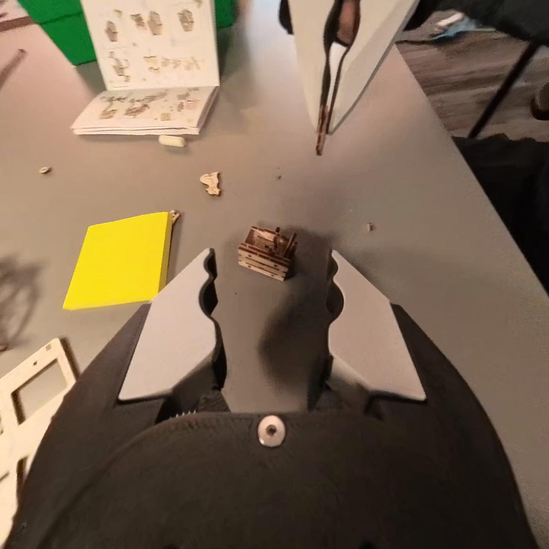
So how far away from us is the spot at (x=328, y=337) in this picture, in m? 0.078 metres.
Estimate the true distance between the spot at (x=5, y=437) and the spot at (x=18, y=374). Report lengths in m. 0.038 metres.
What is the true 3D distance from the spot at (x=414, y=154) to the spot at (x=261, y=411), in m? 0.242 metres.
What distance separates the spot at (x=88, y=219) from the camera, in m? 0.223 metres.
Is the spot at (x=414, y=154) nearer the camera than the spot at (x=261, y=411) is? No.
So how far away from us is the spot at (x=5, y=437) in this picture, in m? 0.146 metres.
Please report the distance between the lens and the spot at (x=18, y=374). Report lengths in m. 0.162 metres.
Using depth, how far is the spot at (x=88, y=219) from the spot at (x=328, y=337), in m? 0.257 metres.
